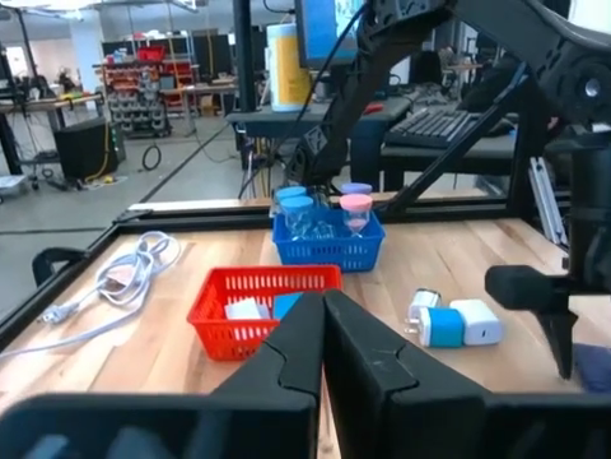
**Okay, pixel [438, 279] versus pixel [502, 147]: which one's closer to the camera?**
pixel [438, 279]

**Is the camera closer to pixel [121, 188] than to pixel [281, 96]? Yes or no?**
no

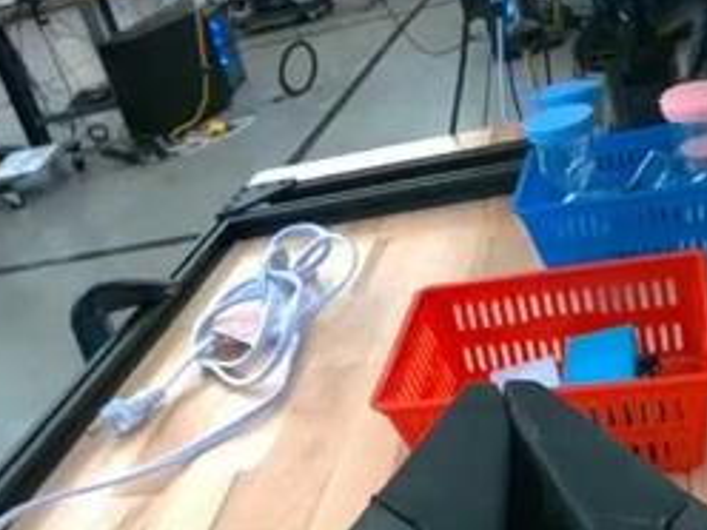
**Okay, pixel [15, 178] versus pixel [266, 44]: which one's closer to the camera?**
pixel [15, 178]

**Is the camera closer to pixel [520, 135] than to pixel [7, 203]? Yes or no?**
yes

